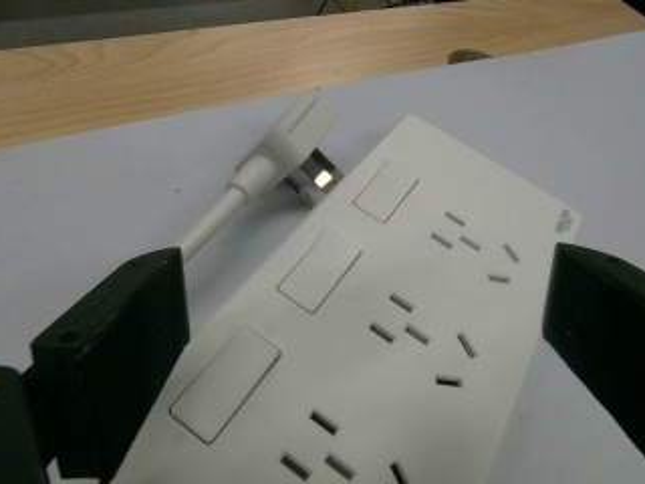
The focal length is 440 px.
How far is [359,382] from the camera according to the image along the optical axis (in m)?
0.12

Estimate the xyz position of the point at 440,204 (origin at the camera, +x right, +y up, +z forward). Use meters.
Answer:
(0.044, 0.014, 0.163)

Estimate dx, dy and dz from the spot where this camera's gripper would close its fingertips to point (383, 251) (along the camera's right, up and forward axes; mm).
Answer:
(11, 3, 34)

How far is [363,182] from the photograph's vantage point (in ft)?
0.53

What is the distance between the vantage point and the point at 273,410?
11.1cm

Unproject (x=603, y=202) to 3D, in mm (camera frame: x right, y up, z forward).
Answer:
(144, 20, 223)

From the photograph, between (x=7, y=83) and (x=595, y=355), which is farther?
(x=7, y=83)

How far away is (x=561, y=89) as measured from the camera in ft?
0.91

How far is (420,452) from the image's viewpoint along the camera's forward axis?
112 mm

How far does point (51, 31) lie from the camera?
119.2cm

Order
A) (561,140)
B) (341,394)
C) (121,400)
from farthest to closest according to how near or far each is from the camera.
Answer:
(561,140)
(341,394)
(121,400)

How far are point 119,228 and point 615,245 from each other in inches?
8.64

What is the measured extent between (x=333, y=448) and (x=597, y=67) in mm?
321

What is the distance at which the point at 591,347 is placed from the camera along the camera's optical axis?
8.5 cm

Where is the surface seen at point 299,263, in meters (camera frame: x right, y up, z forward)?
(-0.007, -0.007, 0.136)

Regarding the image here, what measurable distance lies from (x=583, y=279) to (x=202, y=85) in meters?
0.22

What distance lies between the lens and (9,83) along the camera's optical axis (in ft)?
0.72

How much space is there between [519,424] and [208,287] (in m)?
0.12

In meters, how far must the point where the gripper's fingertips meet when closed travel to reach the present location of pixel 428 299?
0.04

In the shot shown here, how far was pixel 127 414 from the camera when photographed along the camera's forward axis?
7.3 centimetres

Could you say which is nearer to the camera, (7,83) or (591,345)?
(591,345)

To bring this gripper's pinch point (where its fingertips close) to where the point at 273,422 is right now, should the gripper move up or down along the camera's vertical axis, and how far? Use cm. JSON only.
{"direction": "down", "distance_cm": 3.9}

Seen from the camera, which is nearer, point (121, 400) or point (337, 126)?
point (121, 400)

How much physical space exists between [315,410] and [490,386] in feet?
0.17

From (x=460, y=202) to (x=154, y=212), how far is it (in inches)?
4.63

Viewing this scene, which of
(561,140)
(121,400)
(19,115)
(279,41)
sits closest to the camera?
(121,400)

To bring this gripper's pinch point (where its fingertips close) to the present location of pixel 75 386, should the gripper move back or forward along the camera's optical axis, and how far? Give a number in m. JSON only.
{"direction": "back", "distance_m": 0.052}
